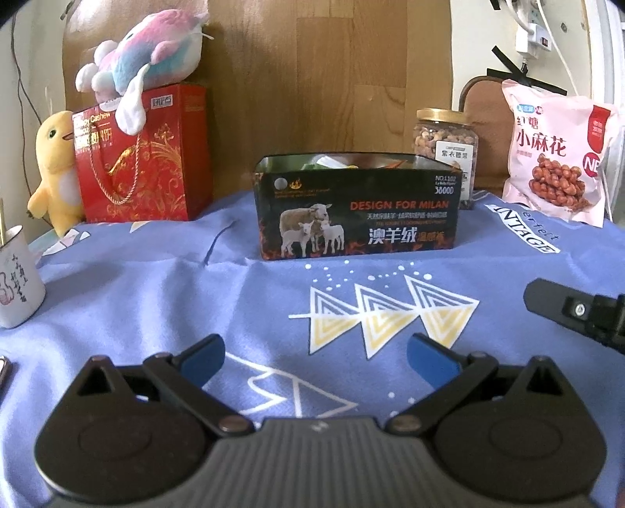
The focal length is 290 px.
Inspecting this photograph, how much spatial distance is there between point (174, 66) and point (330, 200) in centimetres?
28.6

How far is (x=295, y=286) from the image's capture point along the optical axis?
0.752ft

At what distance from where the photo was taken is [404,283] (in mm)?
232

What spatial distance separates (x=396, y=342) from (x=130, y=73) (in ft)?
1.34

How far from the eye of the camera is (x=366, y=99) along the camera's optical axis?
1.336 feet

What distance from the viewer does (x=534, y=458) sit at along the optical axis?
1.52 inches

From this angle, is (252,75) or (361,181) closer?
(361,181)

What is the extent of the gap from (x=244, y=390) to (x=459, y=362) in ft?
0.37

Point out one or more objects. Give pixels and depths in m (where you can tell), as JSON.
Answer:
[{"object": "red gift bag", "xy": [145, 155], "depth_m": 0.317}, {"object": "black open box", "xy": [357, 208], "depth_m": 0.250}, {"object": "wooden board", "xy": [312, 78], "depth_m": 0.385}, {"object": "pastel plush fish", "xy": [149, 55], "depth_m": 0.235}, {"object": "clear nut jar", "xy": [447, 149]}, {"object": "white mug", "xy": [17, 277]}]

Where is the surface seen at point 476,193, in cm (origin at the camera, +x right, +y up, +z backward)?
(27.2, 13.1, -44.2)

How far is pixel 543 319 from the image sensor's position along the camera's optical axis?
0.18 metres

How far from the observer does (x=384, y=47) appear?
35.4cm

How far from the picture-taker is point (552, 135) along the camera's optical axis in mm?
320

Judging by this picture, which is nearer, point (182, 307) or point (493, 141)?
point (182, 307)

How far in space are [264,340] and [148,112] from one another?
32.8 cm

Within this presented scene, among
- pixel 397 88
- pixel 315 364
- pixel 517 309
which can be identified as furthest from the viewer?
pixel 397 88

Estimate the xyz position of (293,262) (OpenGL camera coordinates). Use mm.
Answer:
(-24, 6, -256)

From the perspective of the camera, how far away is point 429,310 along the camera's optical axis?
0.20 meters
